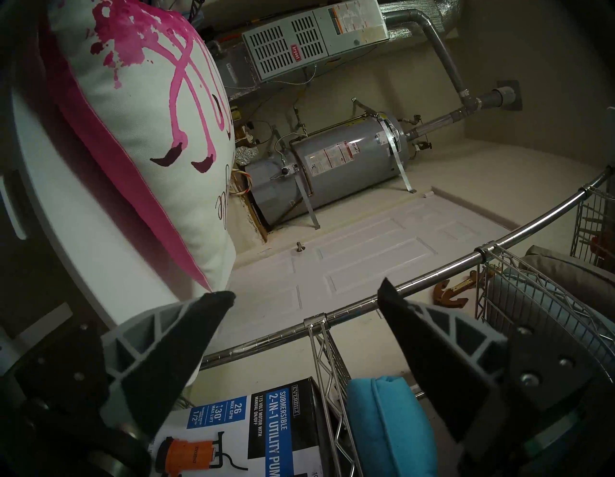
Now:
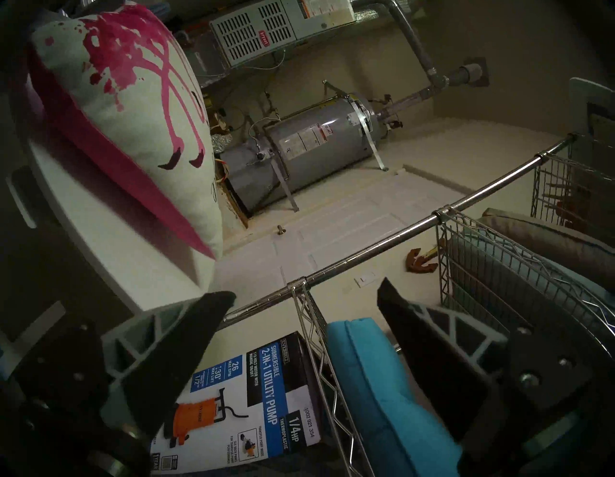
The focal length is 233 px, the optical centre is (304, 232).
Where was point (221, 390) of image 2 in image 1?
[220, 433]
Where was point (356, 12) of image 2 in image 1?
[389, 29]
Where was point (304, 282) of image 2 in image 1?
[323, 320]
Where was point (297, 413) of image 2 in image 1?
[304, 475]
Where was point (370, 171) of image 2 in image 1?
[396, 191]
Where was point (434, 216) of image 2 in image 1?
[478, 253]
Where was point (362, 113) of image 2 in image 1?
[391, 132]
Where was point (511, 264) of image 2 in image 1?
[558, 315]
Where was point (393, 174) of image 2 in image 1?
[420, 196]
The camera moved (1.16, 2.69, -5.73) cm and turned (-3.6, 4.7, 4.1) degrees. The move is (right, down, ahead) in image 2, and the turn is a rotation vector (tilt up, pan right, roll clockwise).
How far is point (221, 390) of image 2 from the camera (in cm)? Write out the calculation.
Same point in image 1: (220, 433)
Lens distortion: too large to triangulate
Depth by eye ≈ 38.8 cm
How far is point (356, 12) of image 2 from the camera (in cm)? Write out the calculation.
Same point in image 1: (389, 29)
Lens distortion: too large to triangulate
Depth by eye ≈ 159.2 cm
